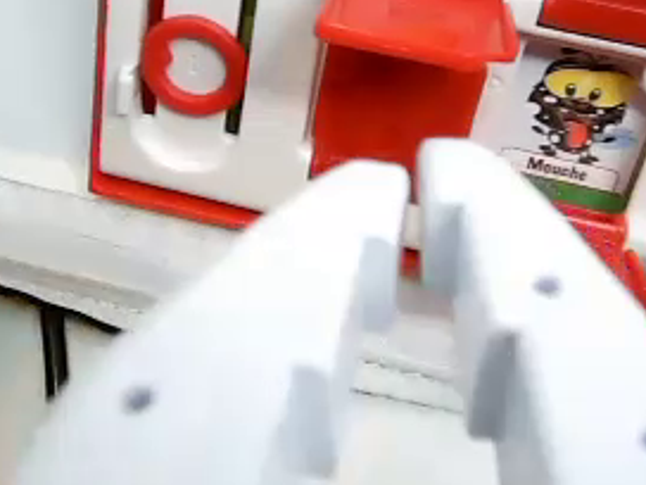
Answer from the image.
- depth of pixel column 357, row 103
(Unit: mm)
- 146 mm or so.
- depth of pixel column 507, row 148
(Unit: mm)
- 153 mm or so.
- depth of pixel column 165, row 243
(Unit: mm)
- 172 mm or so.
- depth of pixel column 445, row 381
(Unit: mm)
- 171 mm or so.
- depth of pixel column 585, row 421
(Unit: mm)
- 64 mm or so.
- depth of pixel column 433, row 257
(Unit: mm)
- 94 mm or so.
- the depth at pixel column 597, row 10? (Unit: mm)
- That's 127 mm.
